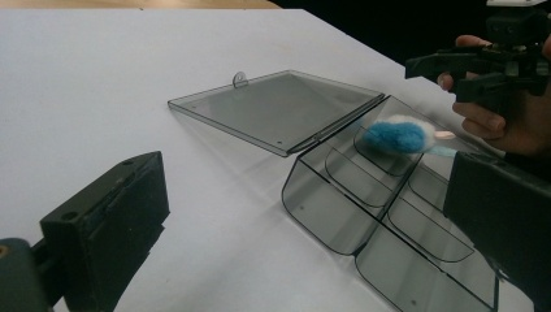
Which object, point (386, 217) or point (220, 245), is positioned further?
point (386, 217)

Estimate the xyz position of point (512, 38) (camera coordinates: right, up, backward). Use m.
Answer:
(0.253, 0.126, -0.299)

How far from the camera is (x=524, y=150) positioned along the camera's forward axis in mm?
338

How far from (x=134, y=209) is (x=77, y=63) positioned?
0.238 metres

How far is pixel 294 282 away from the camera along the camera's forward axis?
157mm

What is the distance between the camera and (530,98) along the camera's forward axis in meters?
0.310

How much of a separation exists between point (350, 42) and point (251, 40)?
0.864 ft

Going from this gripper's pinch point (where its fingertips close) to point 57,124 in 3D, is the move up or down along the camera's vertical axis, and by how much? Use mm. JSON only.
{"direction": "up", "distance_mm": 23}

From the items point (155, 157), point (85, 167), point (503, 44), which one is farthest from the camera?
point (503, 44)

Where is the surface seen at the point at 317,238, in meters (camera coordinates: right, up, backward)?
(0.028, -0.054, -0.185)

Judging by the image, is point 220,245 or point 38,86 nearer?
point 220,245

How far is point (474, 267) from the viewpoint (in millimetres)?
209

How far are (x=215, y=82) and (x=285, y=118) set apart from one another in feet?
0.272

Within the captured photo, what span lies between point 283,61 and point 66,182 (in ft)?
0.995

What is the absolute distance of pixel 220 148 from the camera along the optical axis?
21.9cm

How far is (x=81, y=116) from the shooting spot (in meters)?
0.197

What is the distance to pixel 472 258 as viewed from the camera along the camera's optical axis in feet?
0.707

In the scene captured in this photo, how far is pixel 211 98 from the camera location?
0.263m

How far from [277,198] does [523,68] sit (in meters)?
0.297

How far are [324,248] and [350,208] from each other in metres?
0.040

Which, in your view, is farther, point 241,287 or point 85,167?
point 85,167

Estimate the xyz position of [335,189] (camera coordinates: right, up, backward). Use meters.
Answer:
(0.034, -0.018, -0.159)

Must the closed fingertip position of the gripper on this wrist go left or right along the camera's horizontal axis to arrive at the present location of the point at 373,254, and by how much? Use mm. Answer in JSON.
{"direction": "right", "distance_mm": 46}

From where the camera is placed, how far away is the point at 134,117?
8.42 inches

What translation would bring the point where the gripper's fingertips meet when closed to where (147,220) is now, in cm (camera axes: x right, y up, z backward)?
(-4.4, -1.5, 3.6)

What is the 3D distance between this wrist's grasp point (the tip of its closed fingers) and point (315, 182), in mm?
58

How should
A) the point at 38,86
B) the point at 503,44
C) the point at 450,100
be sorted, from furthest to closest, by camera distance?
1. the point at 450,100
2. the point at 503,44
3. the point at 38,86
